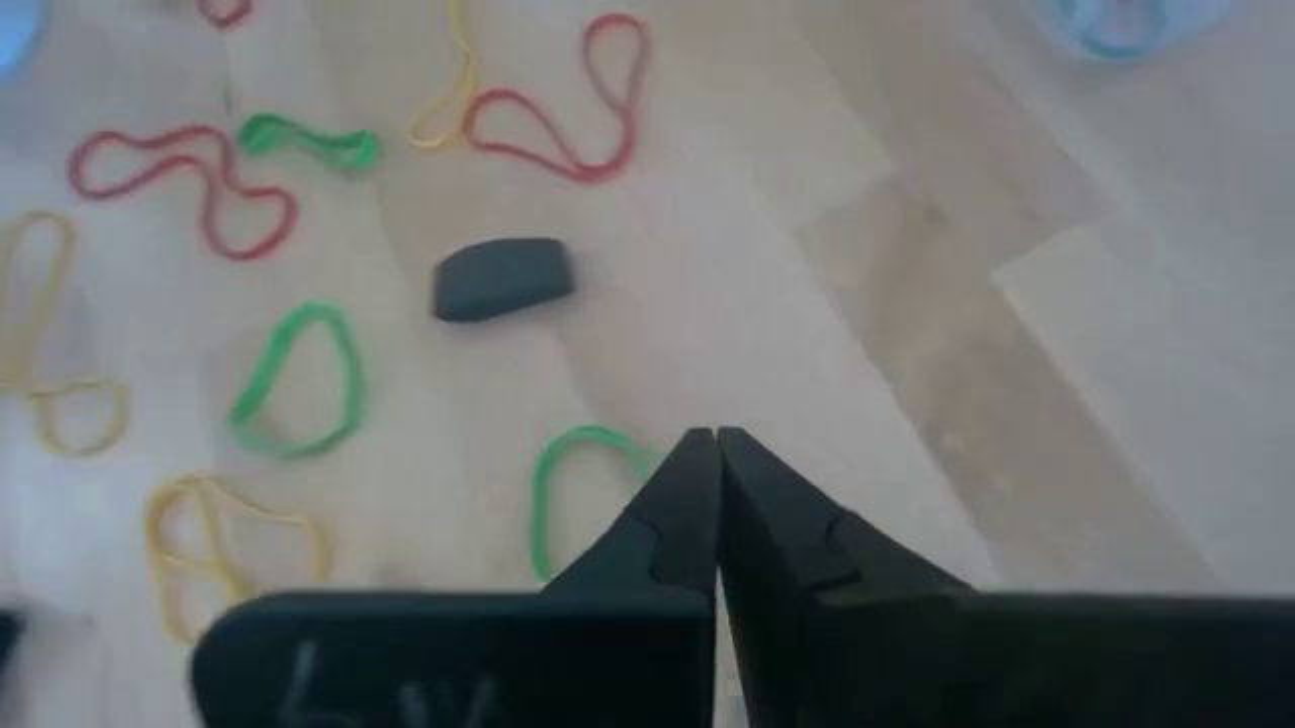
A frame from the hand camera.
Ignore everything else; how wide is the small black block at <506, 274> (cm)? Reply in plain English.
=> The real-world width of the small black block at <506, 274> is close to 2.6 cm.
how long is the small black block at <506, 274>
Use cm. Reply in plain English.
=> The longest side of the small black block at <506, 274> is approximately 5.1 cm.
